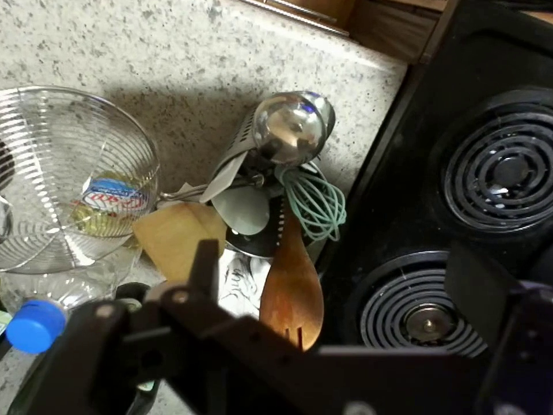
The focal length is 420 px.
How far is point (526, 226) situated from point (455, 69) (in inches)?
8.63

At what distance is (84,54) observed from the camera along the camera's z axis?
51.3 centimetres

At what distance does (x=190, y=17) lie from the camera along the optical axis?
490mm

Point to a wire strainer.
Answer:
(36,178)

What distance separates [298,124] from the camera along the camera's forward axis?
1.045 feet

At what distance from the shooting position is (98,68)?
0.52 m

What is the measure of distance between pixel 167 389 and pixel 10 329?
1.330 ft

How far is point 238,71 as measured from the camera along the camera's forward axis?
514 millimetres

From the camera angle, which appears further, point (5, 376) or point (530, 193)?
point (5, 376)

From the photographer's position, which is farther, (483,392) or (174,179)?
(174,179)

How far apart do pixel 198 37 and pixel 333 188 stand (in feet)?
0.89

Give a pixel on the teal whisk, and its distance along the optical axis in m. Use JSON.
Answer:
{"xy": [315, 198], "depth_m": 0.365}

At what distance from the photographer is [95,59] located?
0.52 meters

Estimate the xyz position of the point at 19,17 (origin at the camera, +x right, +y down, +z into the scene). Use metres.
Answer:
(-0.313, -0.231, 0.498)

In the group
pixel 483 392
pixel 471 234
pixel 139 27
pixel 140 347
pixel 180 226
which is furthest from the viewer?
pixel 471 234

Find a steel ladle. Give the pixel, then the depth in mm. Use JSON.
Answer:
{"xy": [292, 126], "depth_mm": 320}

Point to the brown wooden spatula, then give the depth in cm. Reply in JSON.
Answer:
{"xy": [292, 282], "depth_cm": 38.1}

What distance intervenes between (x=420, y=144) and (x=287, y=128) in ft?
0.78

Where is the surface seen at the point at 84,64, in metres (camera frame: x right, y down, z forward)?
(-0.242, -0.180, 0.519)

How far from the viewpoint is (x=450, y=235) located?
0.55 meters

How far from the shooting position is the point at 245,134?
16.12 inches

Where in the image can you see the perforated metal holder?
[239,139]

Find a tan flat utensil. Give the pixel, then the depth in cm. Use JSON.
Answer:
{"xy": [180, 236], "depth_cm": 32.5}
